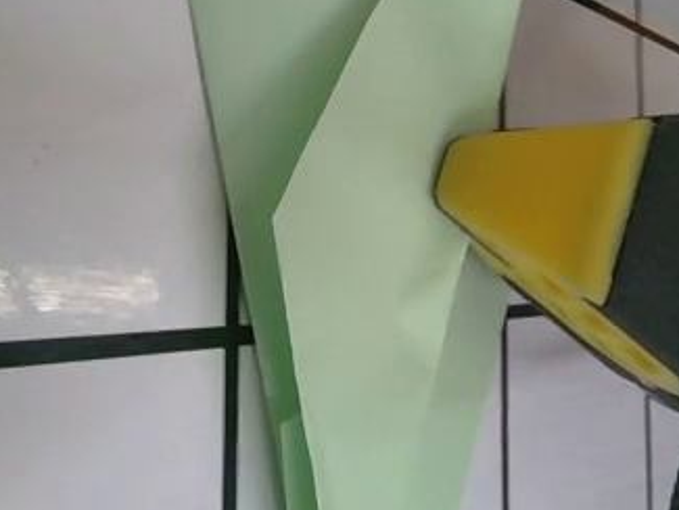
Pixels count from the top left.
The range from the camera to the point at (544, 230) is 0.159 metres.
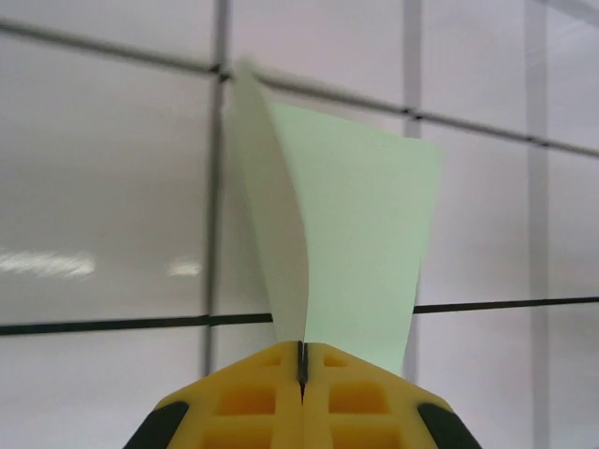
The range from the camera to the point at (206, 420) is 0.059 metres.
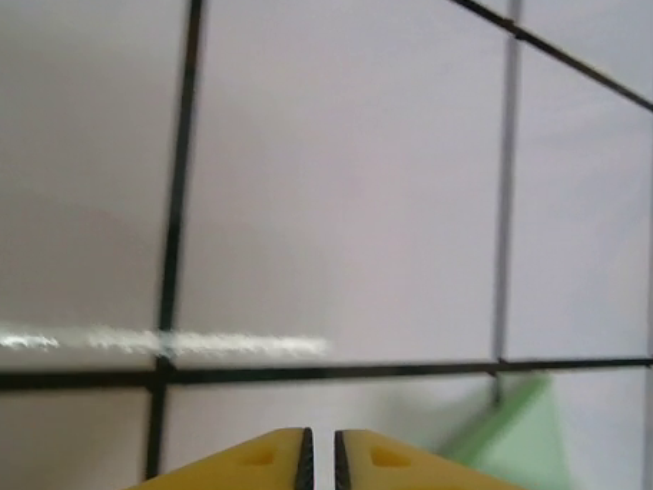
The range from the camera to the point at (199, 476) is 0.074 metres.
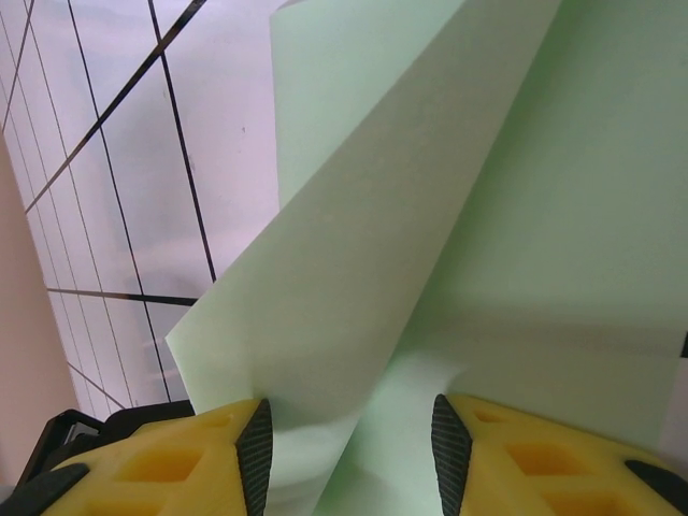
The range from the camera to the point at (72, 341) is 0.486 metres.
